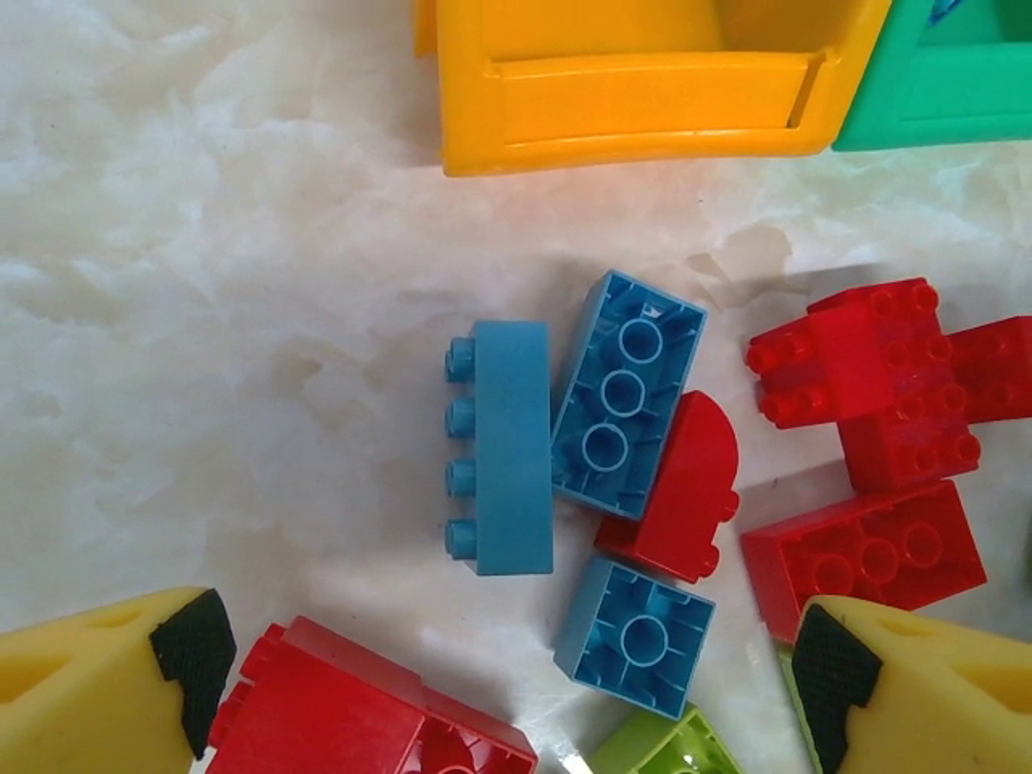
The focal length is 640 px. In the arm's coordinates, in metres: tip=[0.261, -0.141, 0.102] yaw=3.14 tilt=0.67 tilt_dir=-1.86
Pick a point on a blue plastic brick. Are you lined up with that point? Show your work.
Blue plastic brick: at (503, 484)
Where the gripper would land, going straight down: (440, 568)
Error right in the image: about 0.011 m
Error up in the image: about 0.022 m
Image right, in the arm's axes = (cos(yaw), sin(yaw)) = (cos(3.14), sin(3.14)) = (-1.000, 0.002)
Image up, in the arm's axes = (-sin(yaw), cos(yaw)) = (-0.002, -1.000)
Move = error right * image right + error up * image up = 0.011 * (-1.000, 0.002) + 0.022 * (-0.002, -1.000) = (-0.011, -0.022) m
Goal = tip + move = (0.261, -0.141) + (-0.011, -0.022) = (0.250, -0.163) m
Length of the move = sqrt((-0.011)^2 + (-0.022)^2) = 0.025 m
Lined up (within 0.02 m)? 0.025 >= 0.02, so no
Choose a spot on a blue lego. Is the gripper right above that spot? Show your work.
Blue lego: at (632, 636)
Where the gripper would land, going straight down: (440, 568)
Error right in the image: about 0.050 m
Error up in the image: about -0.017 m
Image right, in the arm's axes = (cos(yaw), sin(yaw)) = (cos(3.14), sin(3.14)) = (-1.000, 0.002)
Image up, in the arm's axes = (-sin(yaw), cos(yaw)) = (-0.002, -1.000)
Move = error right * image right + error up * image up = 0.050 * (-1.000, 0.002) + (-0.017) * (-0.002, -1.000) = (-0.050, 0.017) m
Goal = tip + move = (0.261, -0.141) + (-0.050, 0.017) = (0.211, -0.124) m
Length of the move = sqrt((-0.050)^2 + 0.017^2) = 0.053 m
Lined up (within 0.02 m)? 0.053 >= 0.02, so no
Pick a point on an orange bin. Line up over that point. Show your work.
Orange bin: at (550, 81)
Where the gripper would land, going straight down: (440, 568)
Error right in the image: about 0.020 m
Error up in the image: about 0.125 m
Image right, in the arm's axes = (cos(yaw), sin(yaw)) = (cos(3.14), sin(3.14)) = (-1.000, 0.002)
Image up, in the arm's axes = (-sin(yaw), cos(yaw)) = (-0.002, -1.000)
Move = error right * image right + error up * image up = 0.020 * (-1.000, 0.002) + 0.125 * (-0.002, -1.000) = (-0.020, -0.125) m
Goal = tip + move = (0.261, -0.141) + (-0.020, -0.125) = (0.241, -0.266) m
Length of the move = sqrt((-0.020)^2 + (-0.125)^2) = 0.127 m
Lined up before the move (within 0.02 m)? 0.127 >= 0.02, so no
